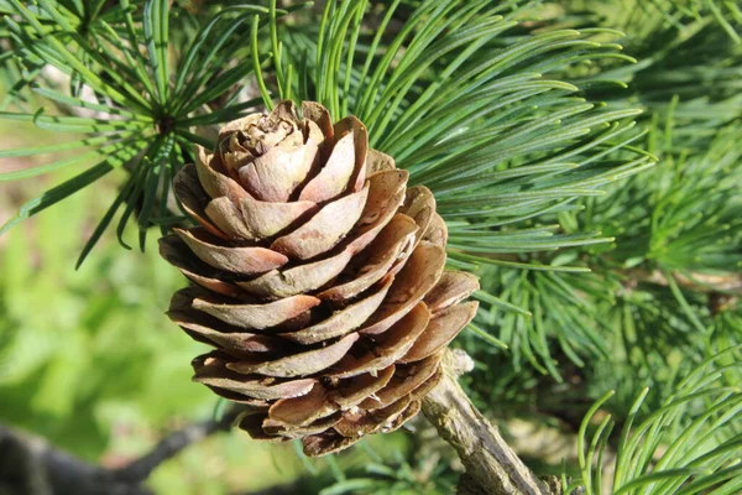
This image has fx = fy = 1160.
how far away is the thin branch near 172,448 from the camera in this shot
(in cm)

That's 18.7cm.

Where along the depth axis is pixel 356,234, counting from the camera? (in cm)

It's roughly 10.1cm from the lens.

is the pine cone near 314,280 closer than 4cm to the camera
(yes/no)

no

How far is pixel 319,240 from me, looking through this camera? (in cm)

It's 9.9cm away.

What's the camera depth reading for pixel 153,136? (in cm)

I'd say 11.6cm.

Estimate the distance that separates the pine cone near 314,280 and pixel 283,172. (in cm)

Roughly 1.0cm.

Guess how far pixel 283,172 is from the lens. (in cm)

Approximately 9.9cm.

how far away is the thin branch near 172,448 from pixel 153,136
(in cm)

Roughly 8.4cm in a straight line.

